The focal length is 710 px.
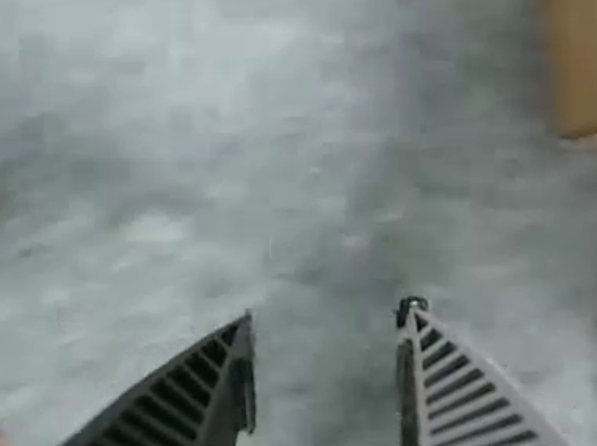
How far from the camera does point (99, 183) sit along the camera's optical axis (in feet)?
0.631

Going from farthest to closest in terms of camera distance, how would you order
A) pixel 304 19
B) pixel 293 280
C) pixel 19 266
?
pixel 304 19, pixel 293 280, pixel 19 266

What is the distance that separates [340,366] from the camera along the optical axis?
20.5cm

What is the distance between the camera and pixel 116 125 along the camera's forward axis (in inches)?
7.78

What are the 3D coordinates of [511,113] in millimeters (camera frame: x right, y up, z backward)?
(75, 38, -249)

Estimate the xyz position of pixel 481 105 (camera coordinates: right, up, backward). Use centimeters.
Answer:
(6.3, 4.1, -24.5)

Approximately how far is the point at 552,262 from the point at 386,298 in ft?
0.213

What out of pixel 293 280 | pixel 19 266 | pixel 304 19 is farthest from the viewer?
pixel 304 19

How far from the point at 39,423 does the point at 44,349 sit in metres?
0.018

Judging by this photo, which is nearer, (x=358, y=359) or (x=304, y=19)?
(x=358, y=359)

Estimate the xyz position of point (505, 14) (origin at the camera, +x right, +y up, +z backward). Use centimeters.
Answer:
(7.5, 7.5, -25.9)

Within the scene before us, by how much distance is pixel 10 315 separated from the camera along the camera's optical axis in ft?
0.582

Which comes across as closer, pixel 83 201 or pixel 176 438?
pixel 176 438

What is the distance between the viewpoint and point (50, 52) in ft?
0.642

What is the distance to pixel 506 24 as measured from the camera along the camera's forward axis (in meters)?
0.258

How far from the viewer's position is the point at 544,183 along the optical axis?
24.7cm

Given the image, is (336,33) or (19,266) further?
(336,33)

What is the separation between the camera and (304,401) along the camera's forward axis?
0.199 metres

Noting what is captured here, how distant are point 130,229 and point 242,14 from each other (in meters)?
0.077

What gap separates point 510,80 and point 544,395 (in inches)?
4.28

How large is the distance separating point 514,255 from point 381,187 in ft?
0.171

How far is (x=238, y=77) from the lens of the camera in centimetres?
21.5

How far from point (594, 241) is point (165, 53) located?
0.158 metres
